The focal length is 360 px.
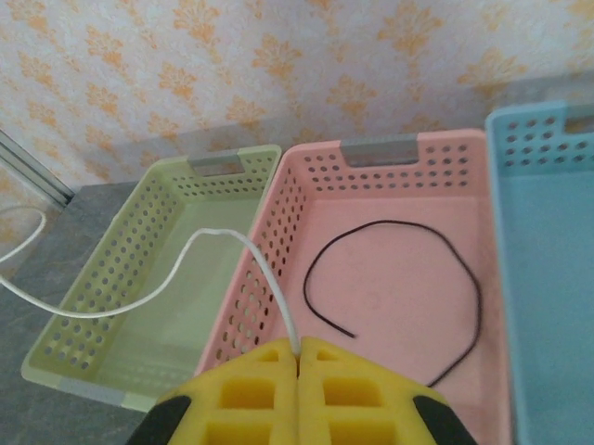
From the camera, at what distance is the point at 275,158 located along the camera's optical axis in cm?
43.5

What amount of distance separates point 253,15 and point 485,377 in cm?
38.9

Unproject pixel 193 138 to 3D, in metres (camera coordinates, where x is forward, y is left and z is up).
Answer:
(0.536, 0.159, 0.120)

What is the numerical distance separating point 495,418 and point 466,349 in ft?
0.288

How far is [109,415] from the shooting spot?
37.8 cm

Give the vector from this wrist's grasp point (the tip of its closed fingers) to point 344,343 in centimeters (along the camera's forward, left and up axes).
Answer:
(24.1, -4.0, -8.0)

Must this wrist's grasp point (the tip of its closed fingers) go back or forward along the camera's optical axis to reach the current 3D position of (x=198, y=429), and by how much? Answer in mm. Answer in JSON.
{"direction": "back", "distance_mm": 38}

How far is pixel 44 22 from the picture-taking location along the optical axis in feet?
1.435

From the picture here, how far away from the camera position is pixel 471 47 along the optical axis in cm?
34.0

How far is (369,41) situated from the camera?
0.360m

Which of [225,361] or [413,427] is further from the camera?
[225,361]

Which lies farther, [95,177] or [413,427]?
[95,177]

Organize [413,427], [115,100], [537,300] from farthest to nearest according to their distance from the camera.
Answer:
[115,100], [537,300], [413,427]

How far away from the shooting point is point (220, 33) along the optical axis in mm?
393

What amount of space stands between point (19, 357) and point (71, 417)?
0.508 ft

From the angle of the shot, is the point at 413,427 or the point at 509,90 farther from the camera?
the point at 509,90

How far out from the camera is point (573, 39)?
31.5cm

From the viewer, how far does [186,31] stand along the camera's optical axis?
40.0 centimetres

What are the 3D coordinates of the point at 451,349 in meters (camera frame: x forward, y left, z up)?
(0.300, -0.125, -0.109)

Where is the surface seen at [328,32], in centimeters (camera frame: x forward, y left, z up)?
(36.3, -2.8, 18.8)

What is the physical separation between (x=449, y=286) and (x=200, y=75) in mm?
371

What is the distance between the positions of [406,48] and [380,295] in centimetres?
24.4

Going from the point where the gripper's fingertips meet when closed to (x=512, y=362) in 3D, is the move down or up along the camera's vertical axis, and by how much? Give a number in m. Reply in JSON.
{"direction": "down", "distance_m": 0.048}

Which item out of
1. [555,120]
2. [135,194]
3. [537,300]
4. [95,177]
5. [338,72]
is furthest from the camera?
[95,177]

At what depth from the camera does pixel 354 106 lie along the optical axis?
0.424 metres

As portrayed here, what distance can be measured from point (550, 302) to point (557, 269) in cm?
3.3

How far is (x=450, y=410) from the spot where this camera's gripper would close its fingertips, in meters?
0.041
